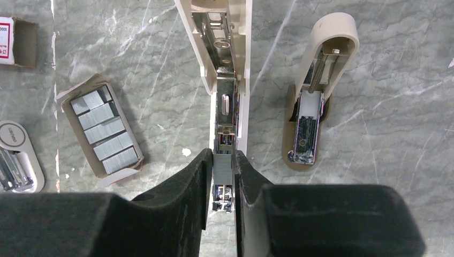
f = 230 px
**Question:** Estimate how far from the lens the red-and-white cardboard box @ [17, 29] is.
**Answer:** I'd say 18.0 cm.

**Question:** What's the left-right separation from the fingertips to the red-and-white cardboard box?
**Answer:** Estimate: 16.1 cm left.

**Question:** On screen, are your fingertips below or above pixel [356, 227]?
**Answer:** The fingertips appear above pixel [356, 227] in the image.

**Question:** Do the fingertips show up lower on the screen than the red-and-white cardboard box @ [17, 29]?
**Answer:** Yes.

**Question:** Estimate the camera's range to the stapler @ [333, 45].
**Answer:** It's roughly 11.8 cm from the lens.

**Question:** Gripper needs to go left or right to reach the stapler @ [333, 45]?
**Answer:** Right, judging by the image.

